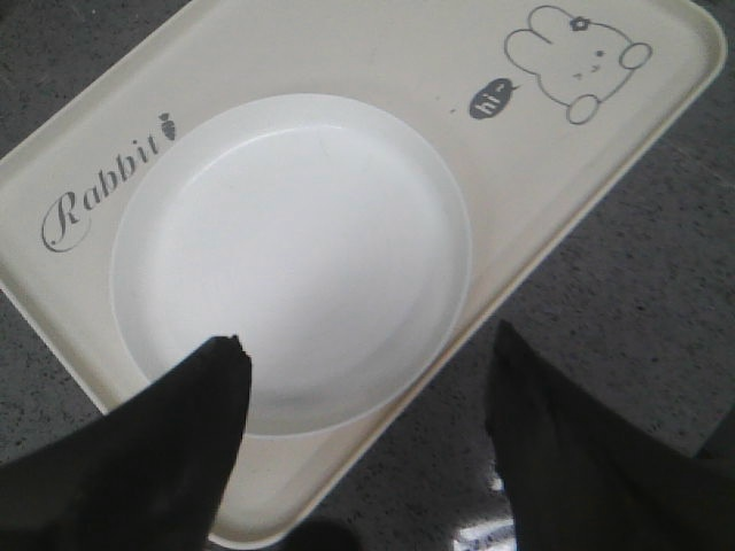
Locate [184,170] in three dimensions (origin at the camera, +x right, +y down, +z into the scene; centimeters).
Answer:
(-10.3, -4.5, 31.5)

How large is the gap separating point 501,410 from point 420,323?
169 mm

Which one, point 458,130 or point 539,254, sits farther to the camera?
point 458,130

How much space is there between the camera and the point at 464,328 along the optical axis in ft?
0.918

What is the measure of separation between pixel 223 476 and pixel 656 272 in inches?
9.87

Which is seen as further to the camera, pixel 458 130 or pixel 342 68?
pixel 342 68

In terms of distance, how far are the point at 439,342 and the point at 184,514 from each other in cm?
18.7

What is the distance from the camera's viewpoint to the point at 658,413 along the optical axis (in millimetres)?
263

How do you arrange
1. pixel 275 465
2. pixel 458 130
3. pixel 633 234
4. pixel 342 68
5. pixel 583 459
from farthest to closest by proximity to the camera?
1. pixel 342 68
2. pixel 458 130
3. pixel 633 234
4. pixel 275 465
5. pixel 583 459

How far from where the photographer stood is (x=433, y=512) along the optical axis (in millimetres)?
258

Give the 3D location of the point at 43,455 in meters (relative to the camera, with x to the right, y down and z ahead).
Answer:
(-0.041, 0.026, 0.072)

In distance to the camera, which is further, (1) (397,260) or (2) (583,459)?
(1) (397,260)

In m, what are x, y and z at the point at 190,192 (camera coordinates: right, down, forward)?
(-0.100, -0.033, 0.317)

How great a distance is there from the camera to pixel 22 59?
0.373m

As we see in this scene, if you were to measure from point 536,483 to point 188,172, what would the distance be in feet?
0.884

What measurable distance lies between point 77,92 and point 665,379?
0.373 metres

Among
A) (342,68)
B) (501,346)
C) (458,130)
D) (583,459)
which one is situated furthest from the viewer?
(342,68)

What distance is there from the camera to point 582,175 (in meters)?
0.304

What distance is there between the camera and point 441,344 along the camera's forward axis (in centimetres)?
26.3

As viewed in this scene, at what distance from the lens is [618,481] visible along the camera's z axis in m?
0.072

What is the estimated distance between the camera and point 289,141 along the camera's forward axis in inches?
12.73

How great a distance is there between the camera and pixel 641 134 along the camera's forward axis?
0.308 metres

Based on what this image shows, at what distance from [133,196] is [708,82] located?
1.031 ft
